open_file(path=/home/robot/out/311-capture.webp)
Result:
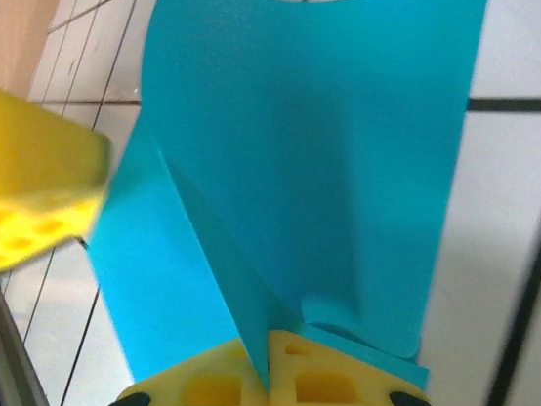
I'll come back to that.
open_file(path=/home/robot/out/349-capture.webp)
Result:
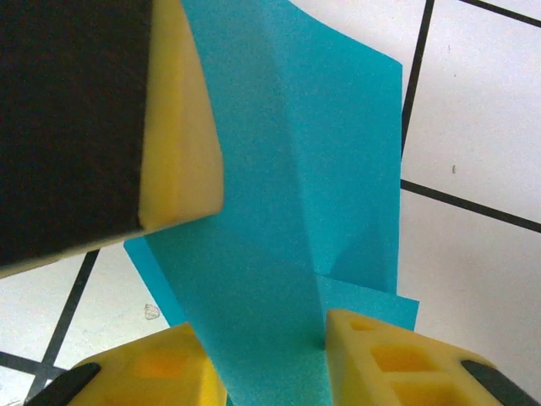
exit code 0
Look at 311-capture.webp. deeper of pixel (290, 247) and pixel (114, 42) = pixel (114, 42)
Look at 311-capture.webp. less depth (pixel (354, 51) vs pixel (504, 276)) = pixel (504, 276)
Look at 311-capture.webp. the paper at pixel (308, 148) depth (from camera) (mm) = 118
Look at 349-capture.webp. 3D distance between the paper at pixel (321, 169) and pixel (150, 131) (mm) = 94
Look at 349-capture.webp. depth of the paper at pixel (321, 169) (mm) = 127
